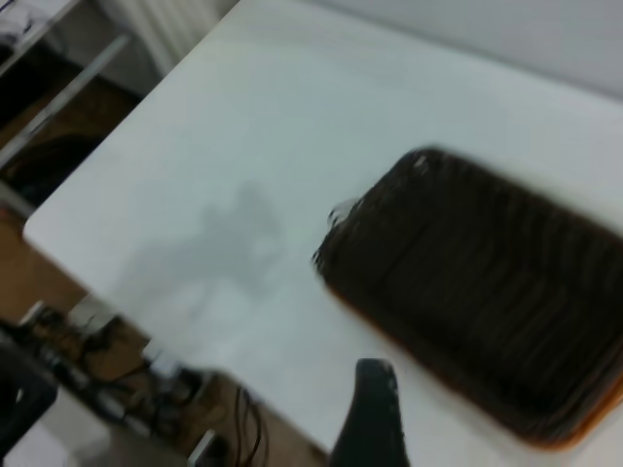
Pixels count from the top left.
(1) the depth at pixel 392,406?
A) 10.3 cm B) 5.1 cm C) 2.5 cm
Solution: A
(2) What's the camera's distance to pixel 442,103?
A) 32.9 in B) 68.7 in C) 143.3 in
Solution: A
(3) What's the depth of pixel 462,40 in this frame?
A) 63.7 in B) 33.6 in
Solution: B
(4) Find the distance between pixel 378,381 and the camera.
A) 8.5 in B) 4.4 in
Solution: B
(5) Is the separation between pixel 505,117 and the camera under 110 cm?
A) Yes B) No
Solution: A
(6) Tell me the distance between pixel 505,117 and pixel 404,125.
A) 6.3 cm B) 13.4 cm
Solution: B
